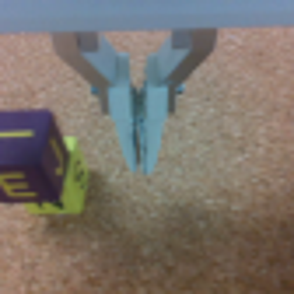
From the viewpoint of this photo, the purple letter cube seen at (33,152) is 177 mm away.
